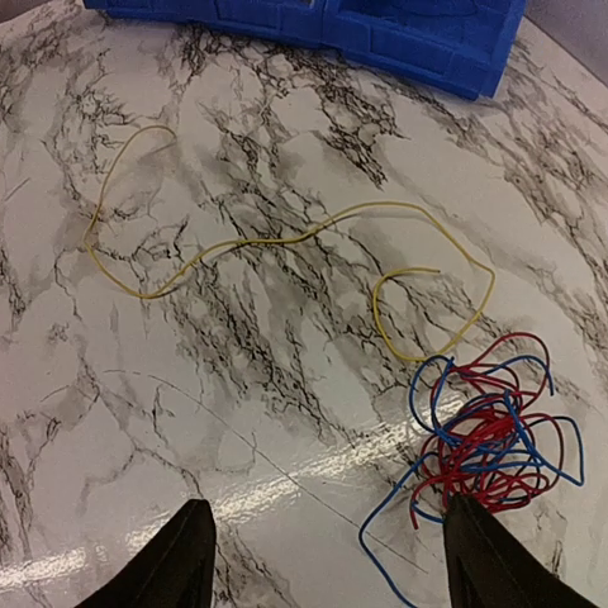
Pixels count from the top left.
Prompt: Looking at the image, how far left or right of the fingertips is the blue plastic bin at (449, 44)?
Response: Right by 9.4 cm.

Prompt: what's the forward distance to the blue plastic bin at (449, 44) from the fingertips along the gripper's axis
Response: 28.5 cm.

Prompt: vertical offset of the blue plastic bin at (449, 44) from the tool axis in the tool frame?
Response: Up by 13.9 cm.

